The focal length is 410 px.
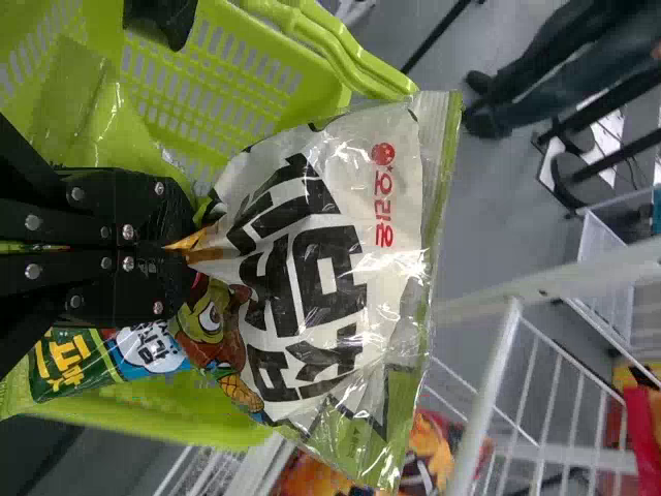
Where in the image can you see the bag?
(336, 269)

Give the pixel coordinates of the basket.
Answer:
(247,56)

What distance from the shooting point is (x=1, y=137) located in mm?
88
